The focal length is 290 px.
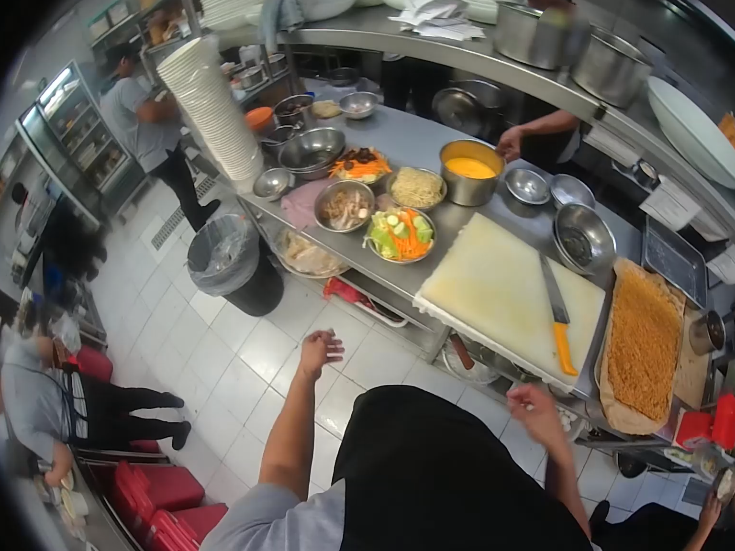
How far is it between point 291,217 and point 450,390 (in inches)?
42.29

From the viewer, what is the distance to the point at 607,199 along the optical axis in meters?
1.31

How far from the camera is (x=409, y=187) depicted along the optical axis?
762 mm

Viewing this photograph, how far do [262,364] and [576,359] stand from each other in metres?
1.47

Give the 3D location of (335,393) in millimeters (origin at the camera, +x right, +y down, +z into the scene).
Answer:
(-179, 601, 1418)

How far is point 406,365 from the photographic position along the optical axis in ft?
4.82

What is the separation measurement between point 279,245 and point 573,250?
0.97 m

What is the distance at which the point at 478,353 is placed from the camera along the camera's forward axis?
946mm

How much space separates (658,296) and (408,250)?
836mm

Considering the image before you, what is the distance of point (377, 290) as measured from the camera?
107.5cm

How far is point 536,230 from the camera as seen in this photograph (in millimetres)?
775

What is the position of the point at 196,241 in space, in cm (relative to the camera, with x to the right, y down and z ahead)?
(-85.4, -17.2, 127.1)

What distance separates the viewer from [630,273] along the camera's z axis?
2.081ft

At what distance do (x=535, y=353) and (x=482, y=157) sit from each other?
58.7 centimetres

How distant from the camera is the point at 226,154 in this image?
2.505 feet

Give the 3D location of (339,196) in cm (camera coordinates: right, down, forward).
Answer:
(-8.5, -22.6, 82.3)

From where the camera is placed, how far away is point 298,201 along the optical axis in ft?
2.87

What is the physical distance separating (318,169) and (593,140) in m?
0.78
